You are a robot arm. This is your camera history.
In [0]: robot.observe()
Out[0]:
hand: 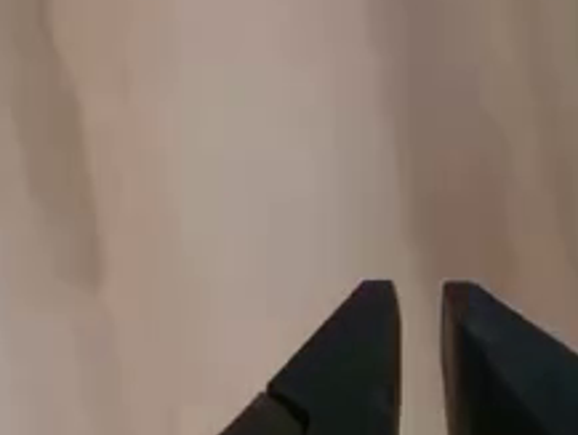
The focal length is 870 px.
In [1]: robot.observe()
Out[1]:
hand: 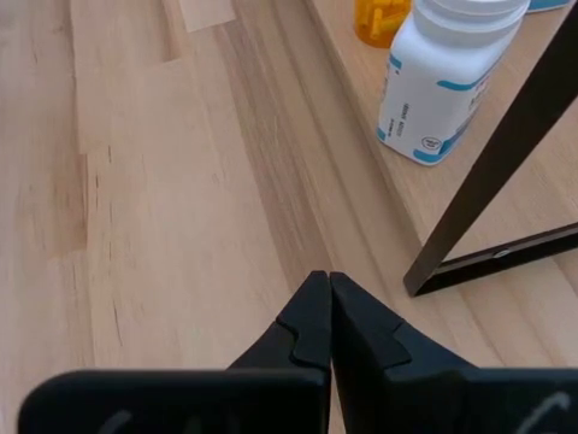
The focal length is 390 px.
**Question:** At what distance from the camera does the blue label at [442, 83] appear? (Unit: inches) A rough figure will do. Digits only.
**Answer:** 6

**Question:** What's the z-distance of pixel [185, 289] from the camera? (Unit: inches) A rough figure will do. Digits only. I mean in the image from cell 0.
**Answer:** 12

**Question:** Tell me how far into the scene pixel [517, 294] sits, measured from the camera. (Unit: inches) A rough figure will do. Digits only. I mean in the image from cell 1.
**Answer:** 8

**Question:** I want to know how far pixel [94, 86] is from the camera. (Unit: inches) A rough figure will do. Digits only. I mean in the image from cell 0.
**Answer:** 12

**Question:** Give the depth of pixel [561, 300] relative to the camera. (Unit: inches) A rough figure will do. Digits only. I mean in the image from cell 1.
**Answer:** 8

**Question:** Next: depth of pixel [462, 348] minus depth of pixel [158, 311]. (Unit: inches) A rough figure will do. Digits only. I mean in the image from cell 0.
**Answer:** -9

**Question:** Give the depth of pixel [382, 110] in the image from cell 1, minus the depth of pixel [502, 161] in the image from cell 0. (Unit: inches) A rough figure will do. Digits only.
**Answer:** -4

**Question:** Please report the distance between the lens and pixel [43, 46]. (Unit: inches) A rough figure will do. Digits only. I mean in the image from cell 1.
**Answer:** 13

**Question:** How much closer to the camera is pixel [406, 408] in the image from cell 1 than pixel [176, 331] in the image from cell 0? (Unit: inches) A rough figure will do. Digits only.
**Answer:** 10

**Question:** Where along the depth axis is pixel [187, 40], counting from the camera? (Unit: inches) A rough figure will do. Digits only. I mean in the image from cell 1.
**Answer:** 12

